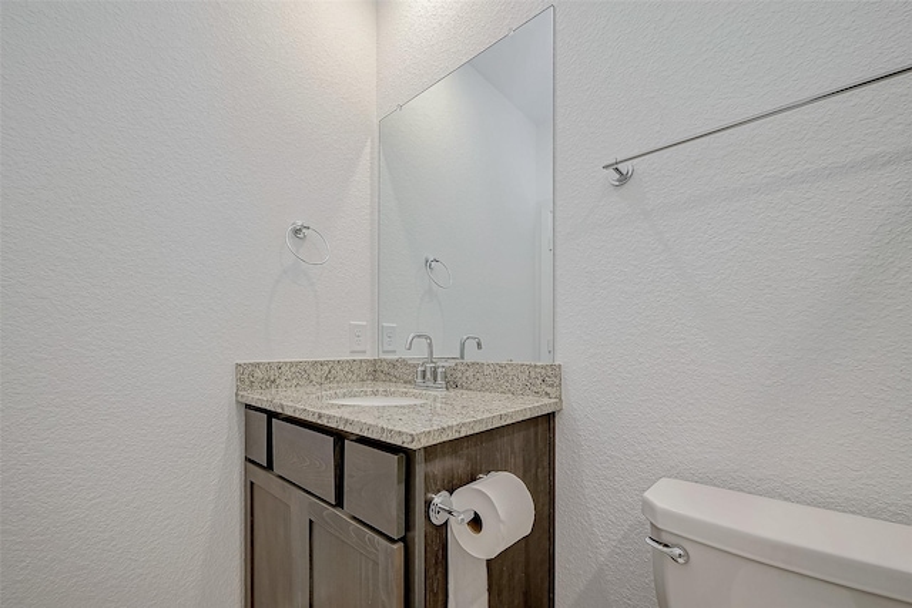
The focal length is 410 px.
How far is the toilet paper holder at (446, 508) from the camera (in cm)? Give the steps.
Endpoints: (428, 513), (478, 513)
Physical span ≈ 9.3 cm
Apparent span = 478 − 428 = 50 px
Distance from the camera = focal length × physical span ÷ apparent span = 410 × 9.3 ÷ 50 = 76.3 cm
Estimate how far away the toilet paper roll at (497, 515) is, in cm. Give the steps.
Endpoints: (492, 471), (492, 558)
Physical span ≈ 16.5 cm
Apparent span = 558 − 471 = 87 px
Distance from the camera = focal length × physical span ÷ apparent span = 410 × 16.5 ÷ 87 = 77.8 cm
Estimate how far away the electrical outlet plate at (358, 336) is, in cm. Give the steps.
Endpoints: (357, 321), (357, 354)
Physical span ≈ 12.8 cm
Apparent span = 354 − 321 = 33 px
Distance from the camera = focal length × physical span ÷ apparent span = 410 × 12.8 ÷ 33 = 159.0 cm
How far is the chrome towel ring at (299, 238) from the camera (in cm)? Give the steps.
Endpoints: (306, 223), (306, 264)
Physical span ≈ 14.1 cm
Apparent span = 264 − 223 = 41 px
Distance from the camera = focal length × physical span ÷ apparent span = 410 × 14.1 ÷ 41 = 141.0 cm
